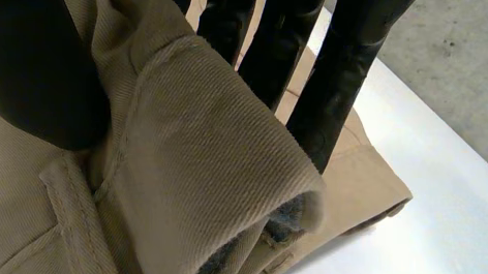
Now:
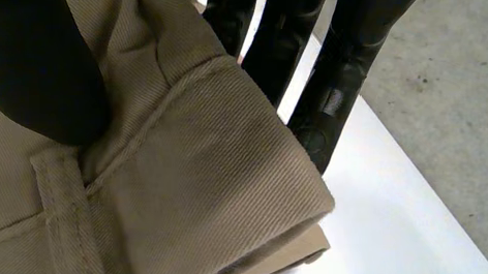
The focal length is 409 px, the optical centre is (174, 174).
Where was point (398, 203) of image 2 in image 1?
[446, 163]
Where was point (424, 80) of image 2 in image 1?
[451, 43]
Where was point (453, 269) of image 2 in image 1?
out of view
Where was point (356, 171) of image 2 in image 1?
[402, 136]
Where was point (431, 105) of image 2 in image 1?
[461, 67]
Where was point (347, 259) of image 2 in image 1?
[416, 214]
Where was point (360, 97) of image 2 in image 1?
[387, 69]
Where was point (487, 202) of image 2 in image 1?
out of view
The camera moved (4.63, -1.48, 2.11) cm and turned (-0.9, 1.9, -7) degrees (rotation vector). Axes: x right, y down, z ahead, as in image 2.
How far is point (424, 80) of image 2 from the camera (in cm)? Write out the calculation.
In image 1: (451, 43)
Lens distortion: small
With the camera's turn undone = (451, 43) rotated by (0.9, -1.9, 7) degrees = (447, 72)
Parallax in x = 447 - 424 = 23 px
Pixels from centre = 447 - 174 = 273 px
Depth = (focal length * move right - pixels from centre * move ahead) / parallax = (409 * 4.63 - 273 * 2.11) / 23 = (1893.67 - 576.03) / 23 = 1317.64 / 23 = 57.3 cm
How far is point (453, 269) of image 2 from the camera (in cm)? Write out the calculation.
In image 1: out of view, so can't triangulate
Depth ~ 44.4 cm
